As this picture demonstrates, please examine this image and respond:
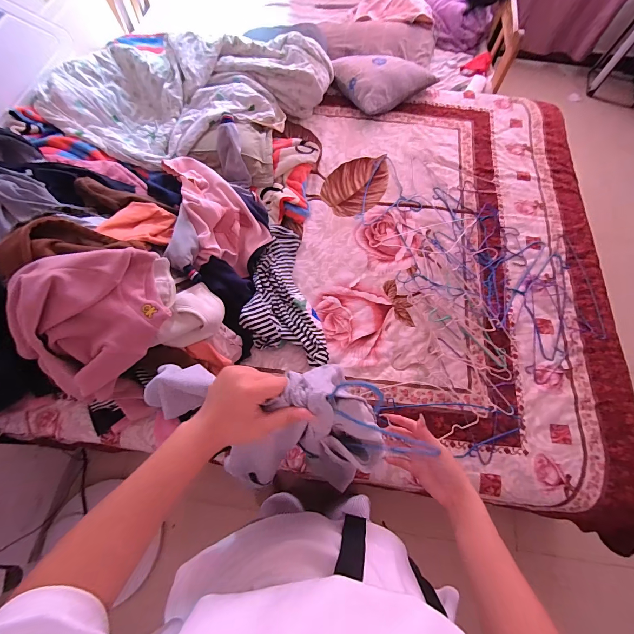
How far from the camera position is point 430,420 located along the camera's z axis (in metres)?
0.94

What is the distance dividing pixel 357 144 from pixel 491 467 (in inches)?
52.02

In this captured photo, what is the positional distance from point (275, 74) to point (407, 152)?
646mm

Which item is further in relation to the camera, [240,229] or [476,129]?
[476,129]

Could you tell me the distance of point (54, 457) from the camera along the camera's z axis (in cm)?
121.9

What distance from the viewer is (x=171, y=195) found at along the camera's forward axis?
101.4cm

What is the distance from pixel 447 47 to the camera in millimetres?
1874

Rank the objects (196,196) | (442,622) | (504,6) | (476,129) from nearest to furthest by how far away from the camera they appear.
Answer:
(442,622) < (196,196) < (476,129) < (504,6)

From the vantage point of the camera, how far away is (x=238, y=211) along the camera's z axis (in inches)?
40.23

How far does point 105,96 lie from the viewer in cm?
127.6

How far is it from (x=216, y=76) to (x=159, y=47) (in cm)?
33.8

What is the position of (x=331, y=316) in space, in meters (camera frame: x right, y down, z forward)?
(0.050, -0.003, 1.077)

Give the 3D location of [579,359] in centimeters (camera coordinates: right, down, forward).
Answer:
(86.1, 14.0, 105.3)

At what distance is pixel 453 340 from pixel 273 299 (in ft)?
1.98

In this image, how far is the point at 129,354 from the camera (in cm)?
74.1

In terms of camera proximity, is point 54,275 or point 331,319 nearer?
point 54,275

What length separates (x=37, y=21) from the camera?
117.7 cm

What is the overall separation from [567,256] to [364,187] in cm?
82.5

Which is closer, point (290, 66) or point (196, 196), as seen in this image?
point (196, 196)

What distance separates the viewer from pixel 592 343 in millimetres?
1073

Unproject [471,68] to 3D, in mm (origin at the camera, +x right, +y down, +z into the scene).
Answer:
(842, -1351, 1742)

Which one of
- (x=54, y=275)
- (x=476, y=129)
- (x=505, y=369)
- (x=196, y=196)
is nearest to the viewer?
(x=54, y=275)

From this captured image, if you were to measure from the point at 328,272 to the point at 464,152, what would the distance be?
35.32 inches
